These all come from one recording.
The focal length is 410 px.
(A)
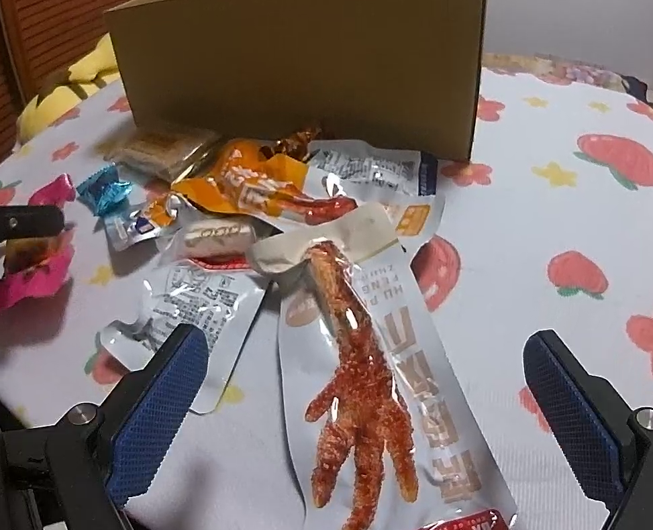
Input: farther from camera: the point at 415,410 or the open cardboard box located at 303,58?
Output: the open cardboard box located at 303,58
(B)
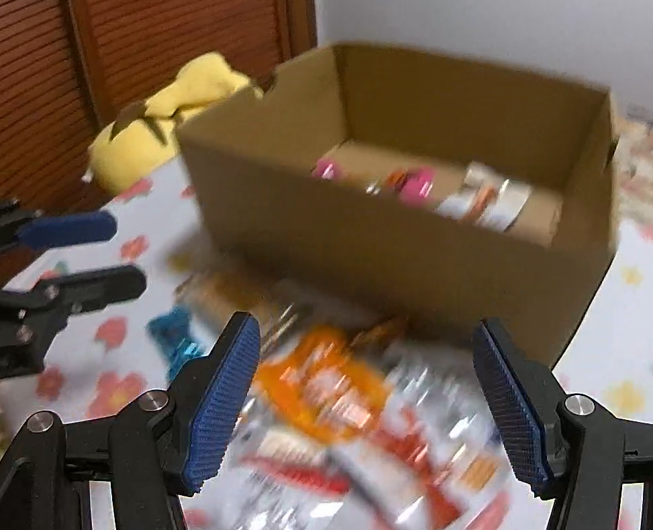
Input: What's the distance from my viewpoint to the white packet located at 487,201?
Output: around 0.366 m
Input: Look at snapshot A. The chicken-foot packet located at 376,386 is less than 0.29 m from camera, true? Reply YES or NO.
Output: YES
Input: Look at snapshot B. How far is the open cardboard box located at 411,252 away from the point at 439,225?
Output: around 0.032 m
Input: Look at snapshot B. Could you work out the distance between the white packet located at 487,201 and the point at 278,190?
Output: around 0.213 m
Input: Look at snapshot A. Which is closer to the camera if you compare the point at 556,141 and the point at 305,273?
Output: the point at 305,273
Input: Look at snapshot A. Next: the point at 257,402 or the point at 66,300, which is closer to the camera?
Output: the point at 257,402
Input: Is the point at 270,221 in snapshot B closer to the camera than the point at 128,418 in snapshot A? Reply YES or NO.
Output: NO
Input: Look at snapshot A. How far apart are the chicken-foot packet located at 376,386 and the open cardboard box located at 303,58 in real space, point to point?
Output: around 0.209 m
